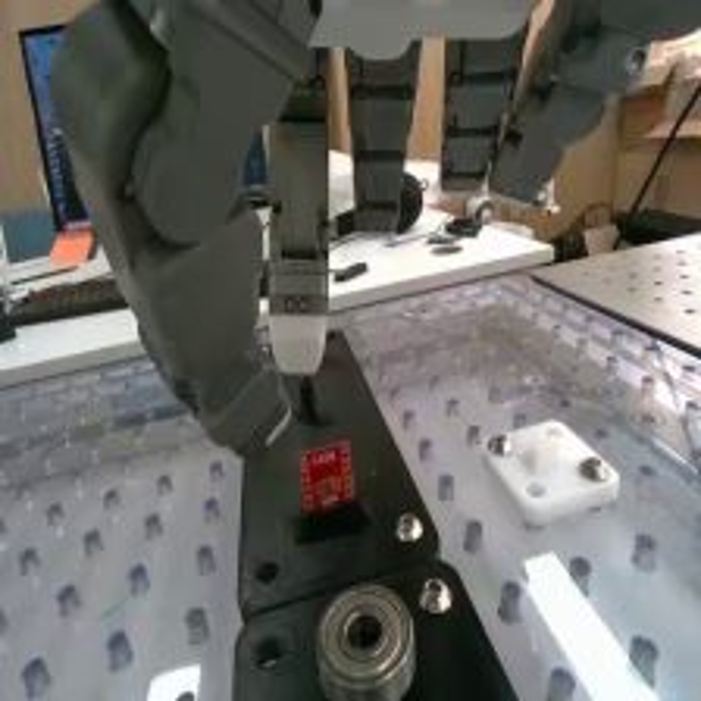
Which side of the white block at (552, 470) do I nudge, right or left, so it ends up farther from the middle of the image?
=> left
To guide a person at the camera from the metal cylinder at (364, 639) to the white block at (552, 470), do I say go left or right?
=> right
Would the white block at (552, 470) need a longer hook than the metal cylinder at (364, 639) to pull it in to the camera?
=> yes
